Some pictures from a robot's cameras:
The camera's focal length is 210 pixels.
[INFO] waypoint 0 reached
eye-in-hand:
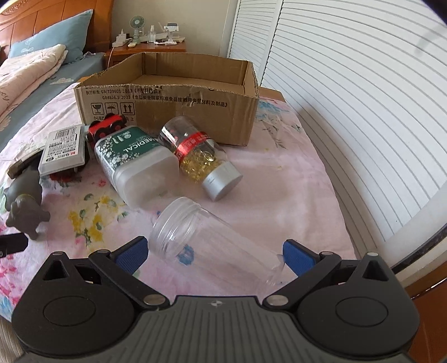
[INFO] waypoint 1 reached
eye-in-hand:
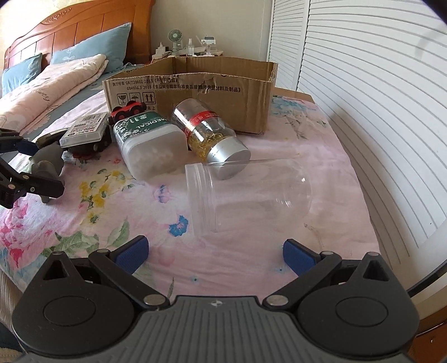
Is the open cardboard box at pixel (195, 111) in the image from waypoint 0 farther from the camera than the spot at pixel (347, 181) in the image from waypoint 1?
Yes.

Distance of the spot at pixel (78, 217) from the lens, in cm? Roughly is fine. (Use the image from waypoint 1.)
17 centimetres.

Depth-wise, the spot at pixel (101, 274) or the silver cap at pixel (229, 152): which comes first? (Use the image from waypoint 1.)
The spot at pixel (101, 274).

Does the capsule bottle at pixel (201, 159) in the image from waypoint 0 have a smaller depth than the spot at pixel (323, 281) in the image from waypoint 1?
No.

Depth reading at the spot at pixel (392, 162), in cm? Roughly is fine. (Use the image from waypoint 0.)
27 centimetres.

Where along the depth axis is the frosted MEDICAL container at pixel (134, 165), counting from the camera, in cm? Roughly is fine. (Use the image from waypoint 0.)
18 centimetres.

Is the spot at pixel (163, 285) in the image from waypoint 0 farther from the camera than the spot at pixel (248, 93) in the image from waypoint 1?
No.

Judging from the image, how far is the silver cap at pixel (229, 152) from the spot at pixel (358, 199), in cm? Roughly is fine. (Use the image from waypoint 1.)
15 centimetres.

